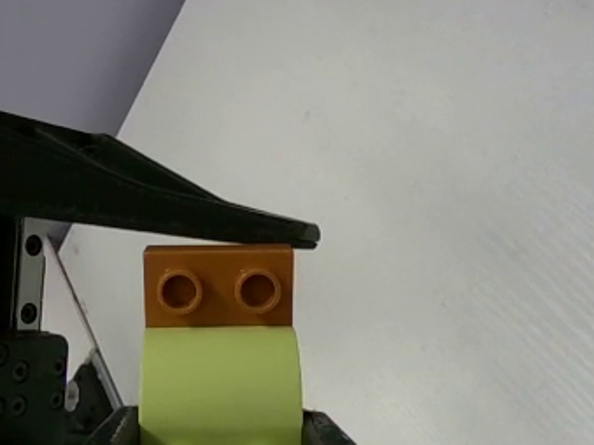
Input: From this view, does the orange-brown lego @ <211, 284> appear wider than 36 millimetres? Reply YES or NO.
Output: NO
Input: Is the orange-brown lego @ <211, 284> down or up from the lime brick @ <221, 386> as it appears in the image?
Output: up
